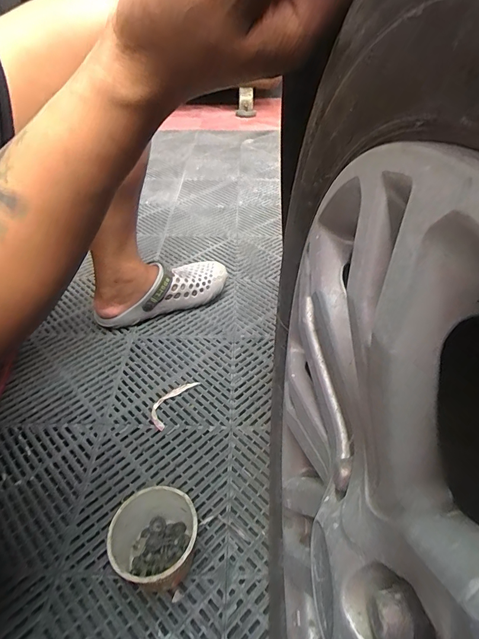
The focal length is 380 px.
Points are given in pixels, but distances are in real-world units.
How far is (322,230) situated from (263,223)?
34.05 inches

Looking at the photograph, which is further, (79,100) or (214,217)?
(214,217)

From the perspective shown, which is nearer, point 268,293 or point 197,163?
point 268,293

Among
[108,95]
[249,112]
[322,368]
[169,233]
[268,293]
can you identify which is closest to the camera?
[108,95]

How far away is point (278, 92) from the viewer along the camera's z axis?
2029mm

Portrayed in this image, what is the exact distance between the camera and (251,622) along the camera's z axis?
0.429 metres

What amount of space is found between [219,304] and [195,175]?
69.7 cm

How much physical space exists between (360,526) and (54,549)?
478 mm

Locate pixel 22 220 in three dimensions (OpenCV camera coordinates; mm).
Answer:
(-127, -58, 225)

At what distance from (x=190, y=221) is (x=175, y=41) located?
0.932 meters

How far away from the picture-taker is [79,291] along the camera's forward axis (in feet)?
2.776

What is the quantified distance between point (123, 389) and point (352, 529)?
0.529 metres

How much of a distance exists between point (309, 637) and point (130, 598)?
22.3 centimetres

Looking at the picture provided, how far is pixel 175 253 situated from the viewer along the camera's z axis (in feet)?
3.170

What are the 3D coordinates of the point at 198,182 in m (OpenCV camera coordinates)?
(-0.137, -0.455, 1.275)

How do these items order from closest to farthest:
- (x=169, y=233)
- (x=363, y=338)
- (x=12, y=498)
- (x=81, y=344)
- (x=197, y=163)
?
(x=363, y=338) < (x=12, y=498) < (x=81, y=344) < (x=169, y=233) < (x=197, y=163)

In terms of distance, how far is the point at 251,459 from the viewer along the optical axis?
1.839ft

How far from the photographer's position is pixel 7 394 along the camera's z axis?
63.9 cm

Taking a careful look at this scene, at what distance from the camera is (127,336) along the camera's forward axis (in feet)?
2.436

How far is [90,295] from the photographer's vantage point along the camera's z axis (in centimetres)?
84.4

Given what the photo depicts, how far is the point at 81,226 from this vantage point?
0.764 feet

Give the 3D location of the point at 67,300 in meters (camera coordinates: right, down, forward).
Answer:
(-0.366, -0.041, 0.821)
